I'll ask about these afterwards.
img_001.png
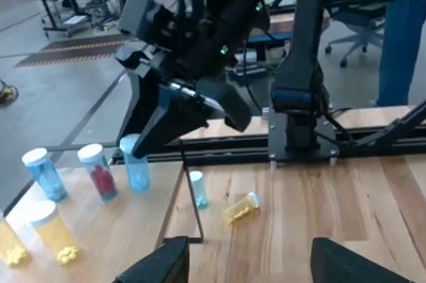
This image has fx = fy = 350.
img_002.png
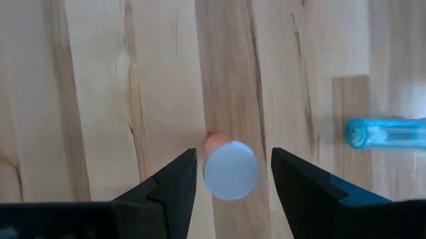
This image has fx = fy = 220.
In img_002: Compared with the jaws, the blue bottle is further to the right in the image.
